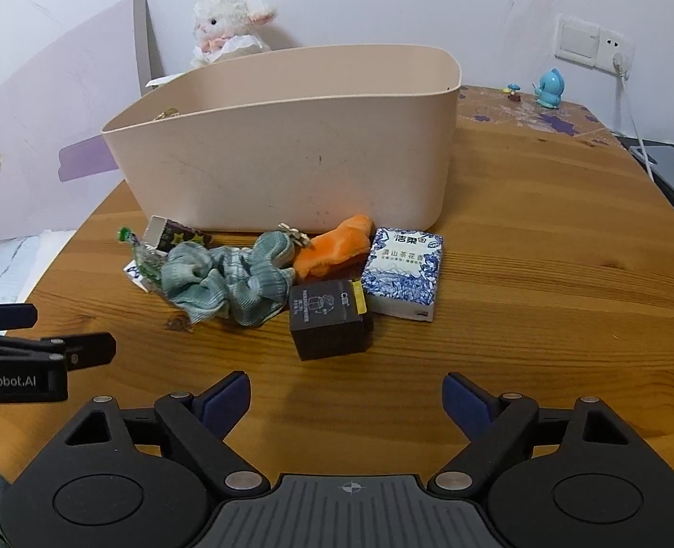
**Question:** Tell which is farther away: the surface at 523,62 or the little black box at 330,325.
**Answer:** The surface at 523,62.

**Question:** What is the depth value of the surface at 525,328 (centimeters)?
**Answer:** 19.8 centimeters.

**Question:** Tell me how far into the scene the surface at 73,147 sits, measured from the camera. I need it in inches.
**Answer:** 25.6 inches.

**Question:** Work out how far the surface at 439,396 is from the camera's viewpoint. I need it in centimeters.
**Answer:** 17.7 centimeters.

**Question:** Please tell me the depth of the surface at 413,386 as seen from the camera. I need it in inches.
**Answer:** 7.2 inches.

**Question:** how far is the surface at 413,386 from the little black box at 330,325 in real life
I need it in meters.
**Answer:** 0.057 meters.

